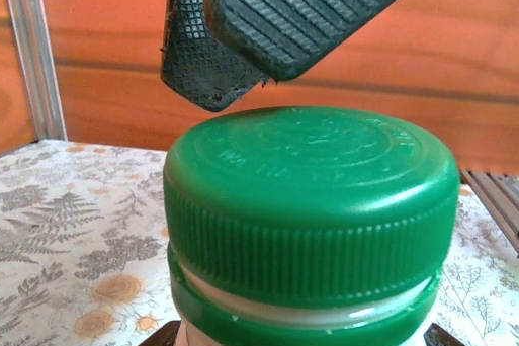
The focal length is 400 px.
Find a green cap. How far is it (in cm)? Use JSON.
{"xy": [309, 207], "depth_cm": 5.0}
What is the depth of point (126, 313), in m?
0.308
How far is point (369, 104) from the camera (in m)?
0.632
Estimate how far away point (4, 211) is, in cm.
43.5
